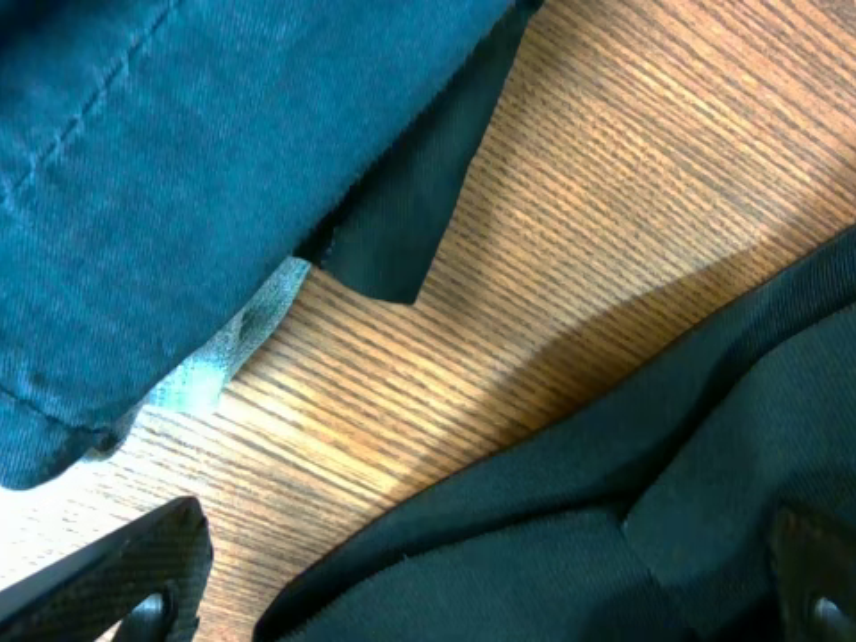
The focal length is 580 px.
Query: Required end-effector translation to the dark cloth at <855, 398>? (Unit: centimetres)
Result: 8.2 cm to the right, 0.0 cm up, 3.8 cm forward
